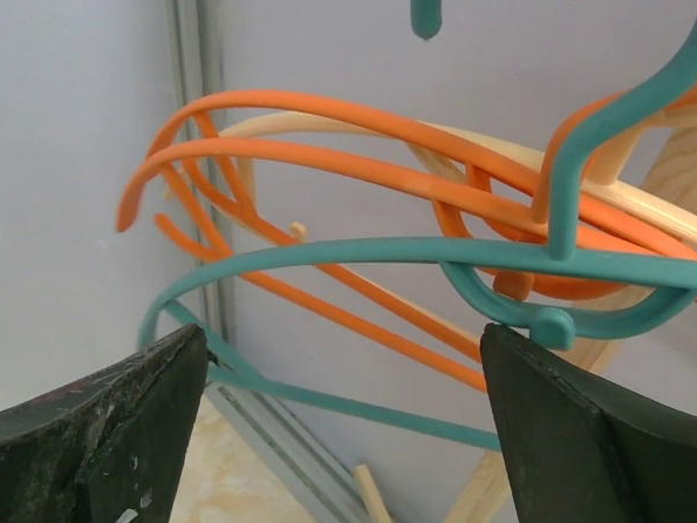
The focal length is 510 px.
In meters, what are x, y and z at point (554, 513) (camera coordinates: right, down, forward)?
(0.040, 0.049, 0.096)

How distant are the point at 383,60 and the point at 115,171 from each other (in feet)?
0.910

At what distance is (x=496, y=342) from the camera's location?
133 mm

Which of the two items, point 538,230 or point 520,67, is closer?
point 538,230

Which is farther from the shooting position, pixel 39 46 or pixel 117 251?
pixel 117 251

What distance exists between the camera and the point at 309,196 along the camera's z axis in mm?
437

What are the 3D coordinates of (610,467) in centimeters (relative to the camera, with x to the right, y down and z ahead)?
(4.0, 3.1, 7.5)

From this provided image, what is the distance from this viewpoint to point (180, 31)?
1.364 ft

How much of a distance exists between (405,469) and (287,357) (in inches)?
7.27

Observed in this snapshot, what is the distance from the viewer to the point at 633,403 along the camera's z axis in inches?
3.37

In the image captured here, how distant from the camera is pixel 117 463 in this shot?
0.092 m

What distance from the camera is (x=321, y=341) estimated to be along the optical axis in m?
0.529

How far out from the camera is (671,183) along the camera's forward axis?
0.547 feet

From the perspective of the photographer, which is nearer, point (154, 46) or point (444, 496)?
point (154, 46)

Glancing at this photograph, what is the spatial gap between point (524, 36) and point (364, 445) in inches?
17.27

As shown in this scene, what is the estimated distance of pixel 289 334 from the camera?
57.2 cm

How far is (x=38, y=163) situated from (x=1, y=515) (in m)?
0.421
